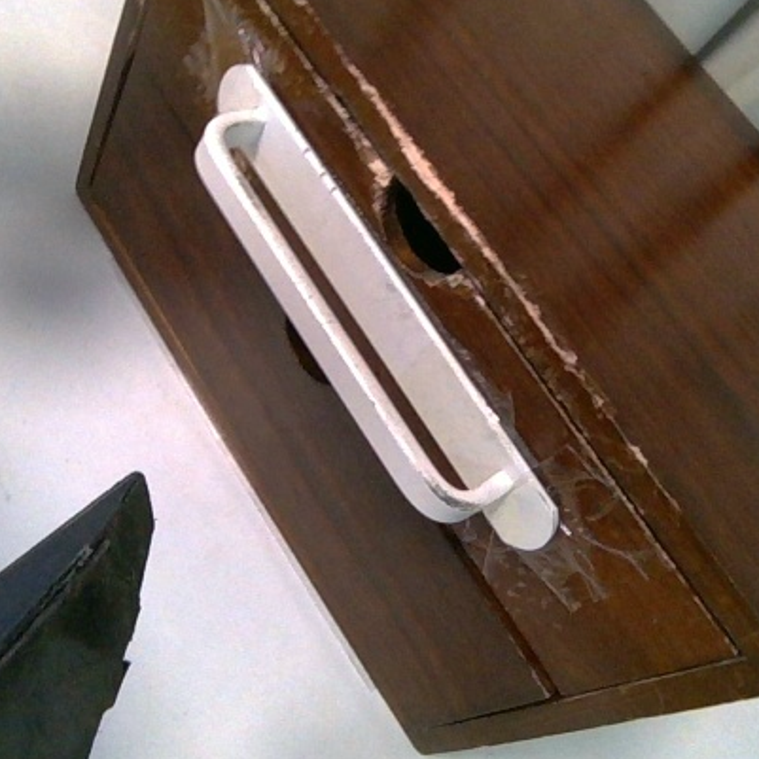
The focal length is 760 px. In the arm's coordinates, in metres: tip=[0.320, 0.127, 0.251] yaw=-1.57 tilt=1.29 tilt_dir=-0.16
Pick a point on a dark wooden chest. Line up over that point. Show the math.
Dark wooden chest: at (633, 203)
Where the gripper would land: below the picture
Gap right in the picture ~ 0.129 m
Gap up in the picture ~ 0.190 m
Picture right, in the arm's axes = (cos(yaw), sin(yaw)) = (cos(-1.57), sin(-1.57)) = (0.001, -1.000)
Picture up, in the arm's axes = (-sin(yaw), cos(yaw)) = (1.000, 0.001)
Move = gap right * picture right + gap up * picture up = 0.129 * (0.001, -1.000) + 0.190 * (1.000, 0.001) = (0.190, -0.129) m
Target = tip + move = (0.320, 0.127) + (0.190, -0.129) = (0.510, -0.002) m
Distance to move = sqrt(0.190**2 + (-0.129)**2) = 0.230 m
Lined up before moving (within 0.02 m)? 0.230 >= 0.02, so no
